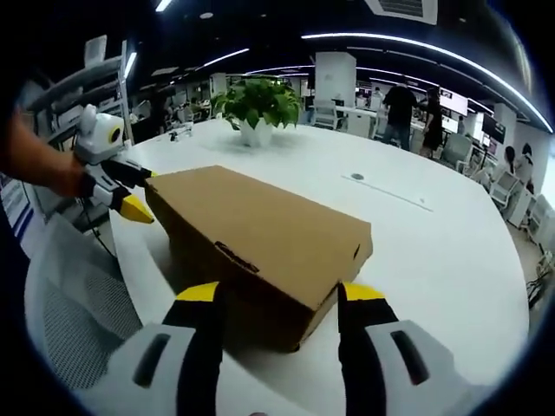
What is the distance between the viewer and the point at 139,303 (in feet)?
0.615

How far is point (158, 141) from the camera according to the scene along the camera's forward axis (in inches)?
43.64

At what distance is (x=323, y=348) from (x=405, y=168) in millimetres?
694

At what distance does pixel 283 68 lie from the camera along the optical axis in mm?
5057

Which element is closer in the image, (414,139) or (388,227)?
(388,227)

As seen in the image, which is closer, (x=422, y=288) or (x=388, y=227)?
(x=422, y=288)

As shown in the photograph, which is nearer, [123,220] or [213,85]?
[123,220]

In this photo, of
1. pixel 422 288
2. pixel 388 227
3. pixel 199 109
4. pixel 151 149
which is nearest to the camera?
pixel 422 288

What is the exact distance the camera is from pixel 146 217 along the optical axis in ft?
0.634

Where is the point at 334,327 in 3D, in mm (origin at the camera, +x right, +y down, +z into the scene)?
(69, 150, 180)

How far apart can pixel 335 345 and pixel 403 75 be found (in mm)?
6771

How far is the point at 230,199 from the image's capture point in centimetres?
18.8

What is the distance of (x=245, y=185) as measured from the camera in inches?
8.77

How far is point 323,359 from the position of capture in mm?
146

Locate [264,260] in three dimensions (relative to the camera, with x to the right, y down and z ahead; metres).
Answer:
(-0.009, 0.035, 0.113)

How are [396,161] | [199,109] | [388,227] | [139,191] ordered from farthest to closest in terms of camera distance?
[199,109] → [396,161] → [139,191] → [388,227]

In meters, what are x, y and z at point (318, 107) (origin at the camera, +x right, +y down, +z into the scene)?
(0.781, -1.871, 3.108)

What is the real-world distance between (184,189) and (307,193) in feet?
0.972

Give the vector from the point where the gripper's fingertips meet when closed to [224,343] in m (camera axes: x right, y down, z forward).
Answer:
(-0.075, 0.109, 0.036)

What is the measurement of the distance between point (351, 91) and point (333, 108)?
8.583 ft

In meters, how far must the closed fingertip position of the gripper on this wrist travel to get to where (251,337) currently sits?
0.119

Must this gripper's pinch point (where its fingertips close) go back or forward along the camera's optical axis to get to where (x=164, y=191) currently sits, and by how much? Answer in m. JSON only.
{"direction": "forward", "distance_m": 0.061}

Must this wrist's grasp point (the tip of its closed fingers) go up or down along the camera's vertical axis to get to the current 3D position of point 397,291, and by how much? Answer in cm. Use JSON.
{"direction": "down", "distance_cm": 7.3}

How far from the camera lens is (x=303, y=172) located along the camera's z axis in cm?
53.2

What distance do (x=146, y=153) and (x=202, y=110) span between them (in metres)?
5.456

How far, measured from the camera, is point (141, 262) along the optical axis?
255 mm

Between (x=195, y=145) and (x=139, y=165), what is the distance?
27.16 inches
